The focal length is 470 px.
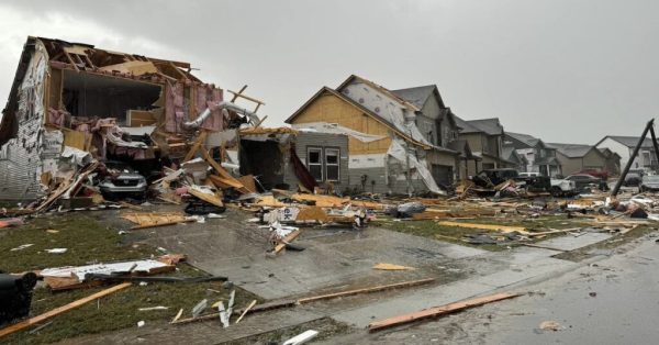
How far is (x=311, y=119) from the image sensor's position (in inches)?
1395

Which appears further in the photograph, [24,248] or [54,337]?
[24,248]

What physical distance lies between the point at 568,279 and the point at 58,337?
6.75m

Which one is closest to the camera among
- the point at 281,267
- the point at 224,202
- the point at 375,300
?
the point at 375,300

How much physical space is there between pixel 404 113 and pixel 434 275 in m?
26.5

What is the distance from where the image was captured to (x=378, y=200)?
74.6 ft

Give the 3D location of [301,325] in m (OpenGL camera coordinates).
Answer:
(-0.29, -1.61, -4.92)

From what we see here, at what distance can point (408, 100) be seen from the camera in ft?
116

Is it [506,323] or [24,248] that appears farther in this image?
[24,248]

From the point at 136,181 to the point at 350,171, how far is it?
1826cm

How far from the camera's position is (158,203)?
48.2ft

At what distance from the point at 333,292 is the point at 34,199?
51.8 feet

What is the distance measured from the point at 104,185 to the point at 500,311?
13.0 m

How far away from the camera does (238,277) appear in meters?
6.88

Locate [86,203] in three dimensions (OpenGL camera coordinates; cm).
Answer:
(-713, -92, -1374)

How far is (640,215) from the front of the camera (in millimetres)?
15961

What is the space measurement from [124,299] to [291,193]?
509 inches

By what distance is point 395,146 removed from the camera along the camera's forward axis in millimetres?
30359

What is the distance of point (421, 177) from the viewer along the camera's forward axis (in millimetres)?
29672

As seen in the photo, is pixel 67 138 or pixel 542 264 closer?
pixel 542 264

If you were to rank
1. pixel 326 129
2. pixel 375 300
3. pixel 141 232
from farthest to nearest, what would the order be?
pixel 326 129 → pixel 141 232 → pixel 375 300

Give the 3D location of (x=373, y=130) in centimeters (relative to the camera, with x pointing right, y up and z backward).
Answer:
(299, 284, -3148)

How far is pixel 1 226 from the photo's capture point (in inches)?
425
